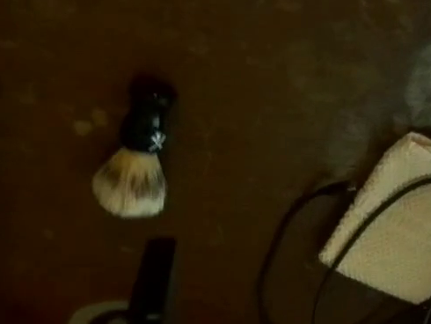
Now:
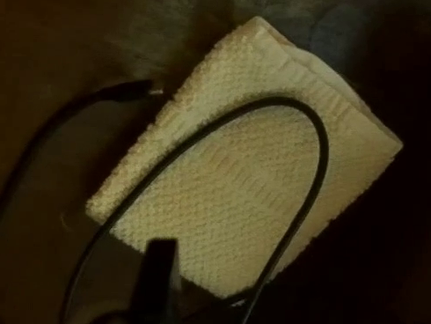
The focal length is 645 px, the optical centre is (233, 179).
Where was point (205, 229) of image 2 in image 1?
[396, 263]
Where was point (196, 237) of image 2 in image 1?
[391, 268]
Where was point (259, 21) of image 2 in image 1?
[410, 136]
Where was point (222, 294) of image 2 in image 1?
[415, 302]
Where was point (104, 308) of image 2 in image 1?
[338, 315]
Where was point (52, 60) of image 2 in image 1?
[288, 176]
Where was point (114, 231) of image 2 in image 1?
[338, 269]
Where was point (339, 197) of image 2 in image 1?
out of view
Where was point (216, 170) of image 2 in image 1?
[398, 226]
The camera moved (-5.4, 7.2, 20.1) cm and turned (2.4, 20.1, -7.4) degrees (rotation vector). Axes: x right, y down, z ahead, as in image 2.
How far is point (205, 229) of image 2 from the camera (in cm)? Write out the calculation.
Match in image 1: (396, 263)
Lens distortion: small
Corrected for the turn = (396, 263) rotated by (-2.4, -20.1, 7.4) degrees = (153, 294)
Disparity in y = 294 - 229 = 65 px
Pixels from centre = 294 - 179 = 115 px
Depth = (focal length * move down - pixels from centre * move ahead) / disparity = (645 * 7.2 - 115 * 20.1) / 65 = (4644 - 2311.5) / 65 = 2332.5 / 65 = 35.9 cm
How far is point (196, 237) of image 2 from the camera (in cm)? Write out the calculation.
Match in image 1: (391, 268)
Lens distortion: small
Corrected for the turn = (391, 268) rotated by (-2.4, -20.1, 7.4) degrees = (148, 299)
Disparity in y = 299 - 237 = 62 px
Pixels from centre = 299 - 179 = 120 px
Depth = (focal length * move down - pixels from centre * move ahead) / disparity = (645 * 7.2 - 120 * 20.1) / 62 = (4644 - 2412) / 62 = 2232 / 62 = 36.0 cm
